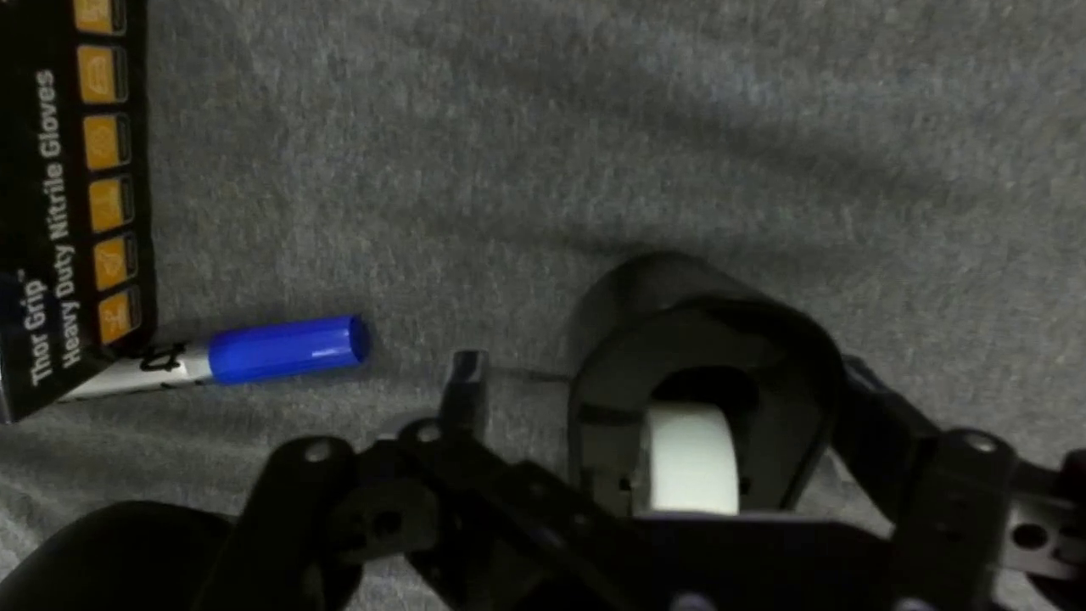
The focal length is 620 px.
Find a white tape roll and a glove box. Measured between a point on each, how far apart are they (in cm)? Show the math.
White tape roll: at (691, 462), depth ≈ 14.8 cm
Glove box: at (77, 195), depth ≈ 16.7 cm
Difference in the image plane ≈ 17.3 cm
Depth difference = 16.7 − 14.8 = 1.9 cm
Total distance = √(difference in the image plane² + depth difference²) = √(17.3² + 1.9²) = 17.4 cm
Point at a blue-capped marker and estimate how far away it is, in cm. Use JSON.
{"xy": [284, 350], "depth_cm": 20.1}
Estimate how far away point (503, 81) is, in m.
0.18
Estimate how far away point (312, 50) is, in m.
0.18
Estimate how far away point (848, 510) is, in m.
0.24
